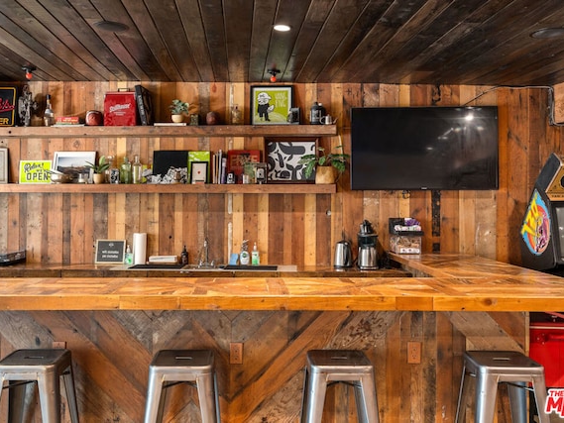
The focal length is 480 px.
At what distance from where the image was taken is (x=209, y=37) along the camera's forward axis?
306cm

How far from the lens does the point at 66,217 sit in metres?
4.25

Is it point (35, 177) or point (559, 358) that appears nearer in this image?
point (559, 358)

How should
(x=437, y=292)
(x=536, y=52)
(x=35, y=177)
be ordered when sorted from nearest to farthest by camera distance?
(x=437, y=292), (x=536, y=52), (x=35, y=177)

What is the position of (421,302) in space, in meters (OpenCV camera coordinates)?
(0.61, 0.40, 2.08)

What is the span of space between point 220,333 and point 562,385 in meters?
1.96

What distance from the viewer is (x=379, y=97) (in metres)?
4.28

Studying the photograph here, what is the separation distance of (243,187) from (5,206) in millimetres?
2152

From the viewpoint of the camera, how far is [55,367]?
81.2 inches

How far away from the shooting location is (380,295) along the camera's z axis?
2096 millimetres

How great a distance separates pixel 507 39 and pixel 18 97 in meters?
3.90

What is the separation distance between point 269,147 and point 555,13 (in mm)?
2353

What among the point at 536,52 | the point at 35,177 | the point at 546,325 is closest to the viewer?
the point at 546,325

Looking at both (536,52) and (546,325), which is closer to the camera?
(546,325)

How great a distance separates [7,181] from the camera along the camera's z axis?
419cm

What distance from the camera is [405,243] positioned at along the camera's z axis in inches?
161

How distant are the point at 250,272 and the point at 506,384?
6.44 feet

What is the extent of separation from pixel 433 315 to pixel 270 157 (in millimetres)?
2257

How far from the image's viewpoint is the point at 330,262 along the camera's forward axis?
4.28m

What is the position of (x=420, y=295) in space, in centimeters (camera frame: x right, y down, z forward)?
(61, 37, 210)

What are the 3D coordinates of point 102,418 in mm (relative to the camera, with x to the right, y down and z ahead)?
(-903, 1042, 2390)

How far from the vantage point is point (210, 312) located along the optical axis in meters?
2.39

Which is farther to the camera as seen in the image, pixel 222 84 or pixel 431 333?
pixel 222 84
